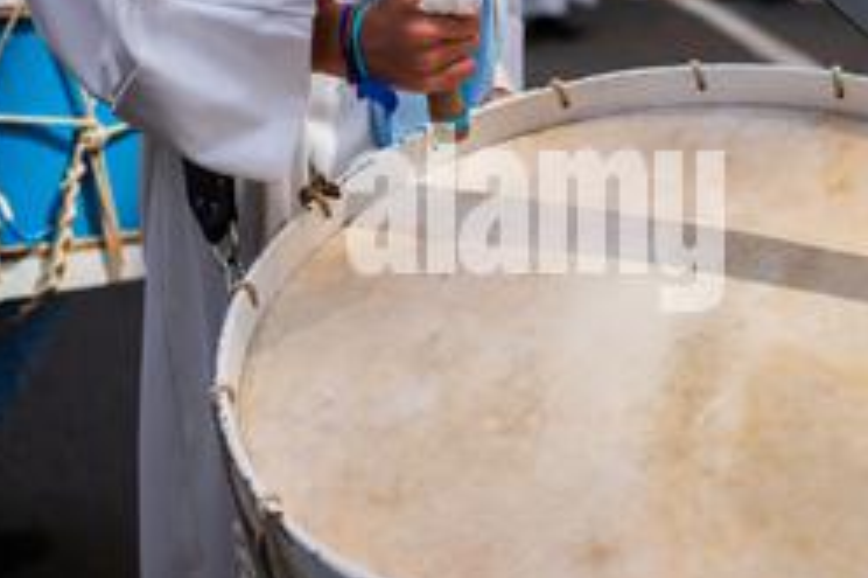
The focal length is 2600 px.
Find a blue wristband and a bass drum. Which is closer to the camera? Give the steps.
Blue wristband: pixel (362, 68), depth ≈ 193.4 cm
Bass drum: pixel (701, 432), depth ≈ 171.0 cm
Compare the depths: 171.0 < 193.4
Closer to the camera: bass drum
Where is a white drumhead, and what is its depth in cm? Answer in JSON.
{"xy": [715, 415], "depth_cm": 172.6}
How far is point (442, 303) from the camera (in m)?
1.882
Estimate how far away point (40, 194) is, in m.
2.698
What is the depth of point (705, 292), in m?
1.854
